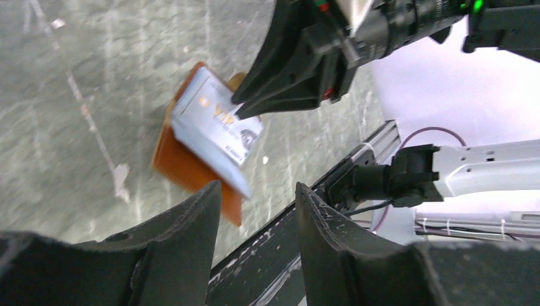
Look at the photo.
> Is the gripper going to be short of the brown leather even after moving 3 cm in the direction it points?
yes
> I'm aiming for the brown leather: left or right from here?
left
